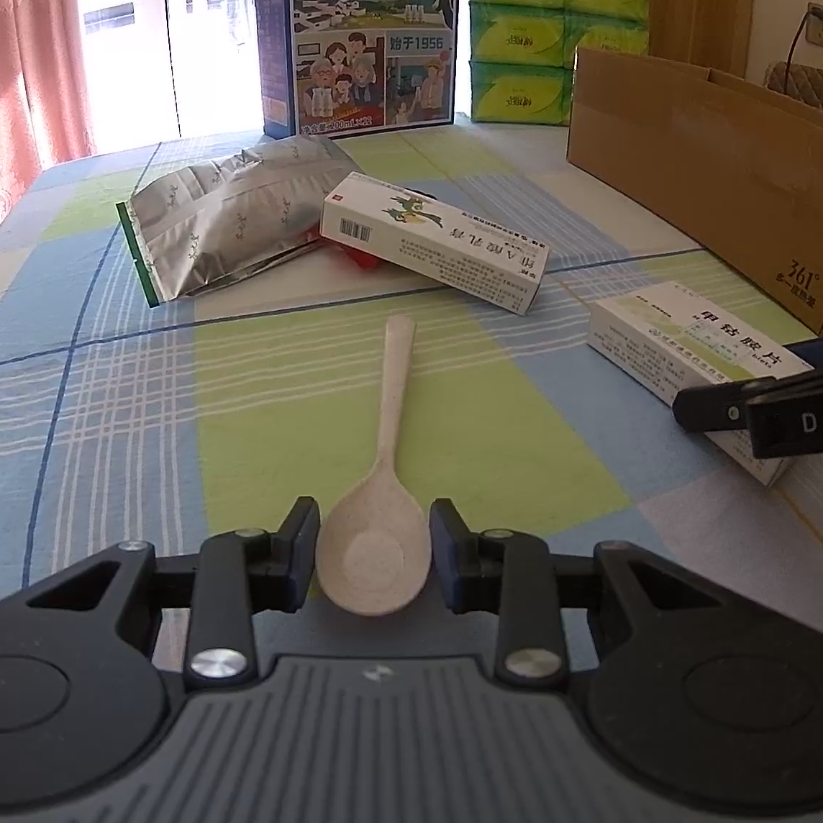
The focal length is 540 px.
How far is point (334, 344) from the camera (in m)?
0.261
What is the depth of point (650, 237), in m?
0.372
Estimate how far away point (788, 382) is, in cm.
13.7
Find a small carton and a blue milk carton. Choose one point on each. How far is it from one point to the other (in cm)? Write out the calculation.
Small carton: at (406, 227), depth ~ 27.8 cm
Blue milk carton: at (353, 0), depth ~ 46.8 cm
Offset across the image ~ 32.4 cm
Depth offset = 46.8 - 27.8 = 19.0 cm
Total distance = sqrt(offset across the image**2 + depth offset**2) = sqrt(32.4**2 + 19.0**2) = 37.6 cm
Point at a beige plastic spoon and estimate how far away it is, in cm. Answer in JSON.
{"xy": [373, 545], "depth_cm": 15.0}
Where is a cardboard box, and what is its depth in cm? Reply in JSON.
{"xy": [813, 208], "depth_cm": 24.6}
